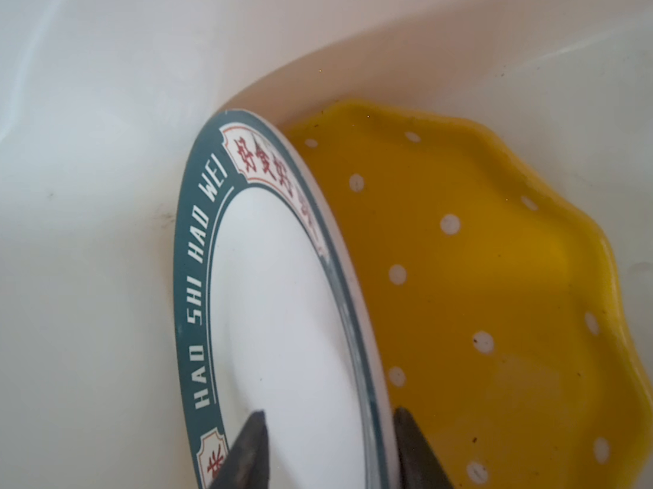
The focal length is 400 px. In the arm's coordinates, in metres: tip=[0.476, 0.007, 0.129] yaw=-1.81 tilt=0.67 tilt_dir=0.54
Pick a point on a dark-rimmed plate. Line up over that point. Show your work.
Dark-rimmed plate: at (290, 320)
Going straight down, the gripper lands at: (419, 329)
Gap right in the picture: about -0.025 m
Gap up in the picture: about 0.015 m
Picture right, in the arm's axes = (cos(yaw), sin(yaw)) = (cos(-1.81), sin(-1.81)) = (-0.237, -0.972)
Picture up, in the arm's axes = (-sin(yaw), cos(yaw)) = (0.972, -0.237)
Move = gap right * picture right + gap up * picture up = -0.025 * (-0.237, -0.972) + 0.015 * (0.972, -0.237) = (0.021, 0.021) m
New position = tip + move = (0.476, 0.007) + (0.021, 0.021) = (0.497, 0.028) m
Length of the move = sqrt(0.021^2 + 0.021^2) = 0.030 m
Lined up already (within 0.02 m)? 0.030 >= 0.02, so no
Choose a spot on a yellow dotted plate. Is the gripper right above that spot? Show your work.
Yellow dotted plate: at (493, 320)
Going straight down, the gripper lands at: (419, 329)
Gap right in the picture: about 0.029 m
Gap up in the picture: about 0.008 m
Picture right, in the arm's axes = (cos(yaw), sin(yaw)) = (cos(-1.81), sin(-1.81)) = (-0.237, -0.972)
Picture up, in the arm's axes = (-sin(yaw), cos(yaw)) = (0.972, -0.237)
Move = gap right * picture right + gap up * picture up = 0.029 * (-0.237, -0.972) + 0.008 * (0.972, -0.237) = (0.001, -0.030) m
New position = tip + move = (0.476, 0.007) + (0.001, -0.030) = (0.477, -0.023) m
Length of the move = sqrt(0.001^2 + (-0.030)^2) = 0.030 m
Lined up (within 0.02 m)? 0.030 >= 0.02, so no
